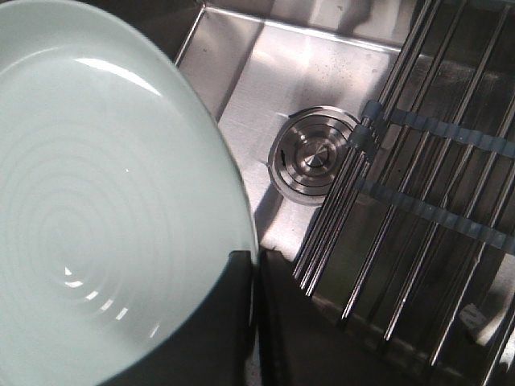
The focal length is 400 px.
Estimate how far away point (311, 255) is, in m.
0.301
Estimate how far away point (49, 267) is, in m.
0.169
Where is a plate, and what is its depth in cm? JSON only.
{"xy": [125, 213], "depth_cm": 15.6}
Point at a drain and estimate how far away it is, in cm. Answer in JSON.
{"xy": [308, 150], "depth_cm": 51.8}
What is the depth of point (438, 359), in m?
0.354
